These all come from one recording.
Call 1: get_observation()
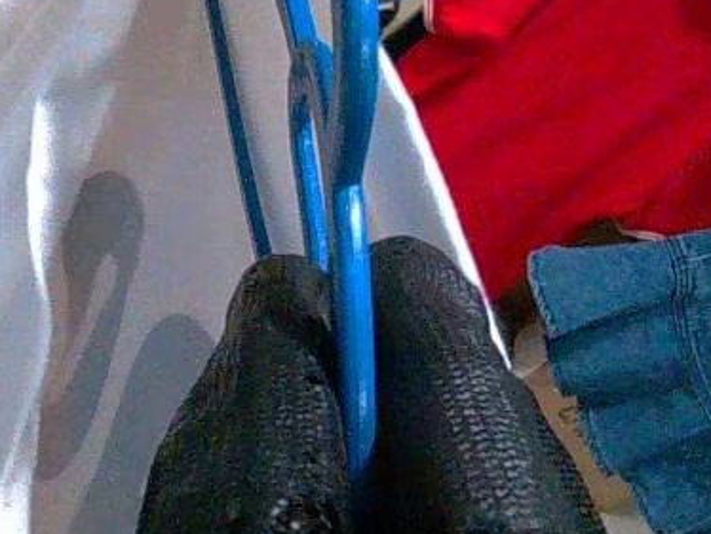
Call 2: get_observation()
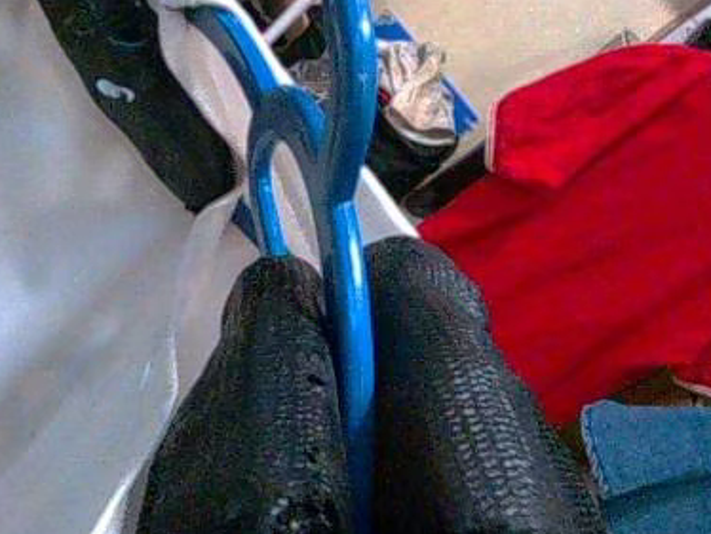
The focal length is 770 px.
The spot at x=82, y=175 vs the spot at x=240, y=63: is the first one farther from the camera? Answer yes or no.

yes

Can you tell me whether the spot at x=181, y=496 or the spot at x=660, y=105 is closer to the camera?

the spot at x=181, y=496

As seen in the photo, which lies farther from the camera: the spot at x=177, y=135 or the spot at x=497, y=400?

the spot at x=177, y=135

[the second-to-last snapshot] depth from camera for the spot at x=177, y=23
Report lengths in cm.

16.6 cm

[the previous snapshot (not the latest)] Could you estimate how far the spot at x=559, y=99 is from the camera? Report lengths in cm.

88.6 cm

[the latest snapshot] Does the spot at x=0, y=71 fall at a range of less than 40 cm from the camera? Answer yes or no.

yes

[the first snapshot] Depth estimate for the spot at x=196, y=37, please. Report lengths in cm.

16.3 cm

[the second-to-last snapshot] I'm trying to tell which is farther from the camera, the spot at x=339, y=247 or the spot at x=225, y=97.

the spot at x=225, y=97

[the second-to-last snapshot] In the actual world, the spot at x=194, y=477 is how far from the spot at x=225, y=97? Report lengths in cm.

10.9 cm

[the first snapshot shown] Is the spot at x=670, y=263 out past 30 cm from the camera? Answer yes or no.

yes

